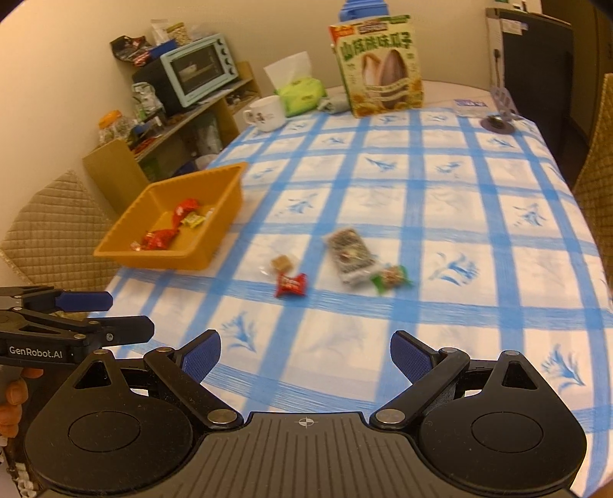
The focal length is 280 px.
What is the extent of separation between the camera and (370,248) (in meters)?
0.350

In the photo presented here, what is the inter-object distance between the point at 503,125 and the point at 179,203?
73.3cm

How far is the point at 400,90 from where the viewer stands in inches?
22.63

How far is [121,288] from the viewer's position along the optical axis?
446 millimetres

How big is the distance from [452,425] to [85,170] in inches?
56.29

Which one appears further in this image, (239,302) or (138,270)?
(138,270)

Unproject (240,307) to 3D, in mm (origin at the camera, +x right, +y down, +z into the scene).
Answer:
(-80, 51, 343)

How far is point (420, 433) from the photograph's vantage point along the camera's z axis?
5.0 cm

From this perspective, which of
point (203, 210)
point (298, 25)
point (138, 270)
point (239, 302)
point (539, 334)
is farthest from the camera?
point (298, 25)

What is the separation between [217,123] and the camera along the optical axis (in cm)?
128.0

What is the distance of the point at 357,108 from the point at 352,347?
0.582m

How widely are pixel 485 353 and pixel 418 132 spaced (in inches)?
18.44

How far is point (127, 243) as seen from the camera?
489 mm

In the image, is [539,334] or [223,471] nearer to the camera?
[223,471]

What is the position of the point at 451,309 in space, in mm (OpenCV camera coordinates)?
(150, 46, 267)

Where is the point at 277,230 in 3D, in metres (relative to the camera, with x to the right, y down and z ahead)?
(-0.041, -0.052, 0.421)

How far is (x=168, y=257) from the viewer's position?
351 millimetres

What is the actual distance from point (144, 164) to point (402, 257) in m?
1.383

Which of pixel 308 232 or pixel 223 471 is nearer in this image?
pixel 223 471

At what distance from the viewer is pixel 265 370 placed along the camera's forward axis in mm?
280

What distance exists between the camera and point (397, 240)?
0.346 meters

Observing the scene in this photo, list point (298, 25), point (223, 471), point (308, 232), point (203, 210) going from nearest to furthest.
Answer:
point (223, 471)
point (308, 232)
point (203, 210)
point (298, 25)

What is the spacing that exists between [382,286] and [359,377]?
0.348 feet
